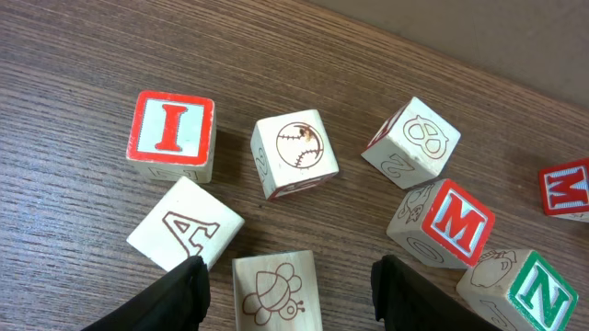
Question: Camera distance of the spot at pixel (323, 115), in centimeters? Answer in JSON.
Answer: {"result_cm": 17.2}

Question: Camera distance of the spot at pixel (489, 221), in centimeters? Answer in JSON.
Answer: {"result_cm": 13.7}

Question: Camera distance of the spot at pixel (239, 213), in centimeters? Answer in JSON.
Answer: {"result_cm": 14.6}

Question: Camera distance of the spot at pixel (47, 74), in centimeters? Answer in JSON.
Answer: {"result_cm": 14.8}

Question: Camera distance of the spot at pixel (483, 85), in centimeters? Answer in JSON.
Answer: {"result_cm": 20.5}

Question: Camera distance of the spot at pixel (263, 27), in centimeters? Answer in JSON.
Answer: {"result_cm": 18.3}

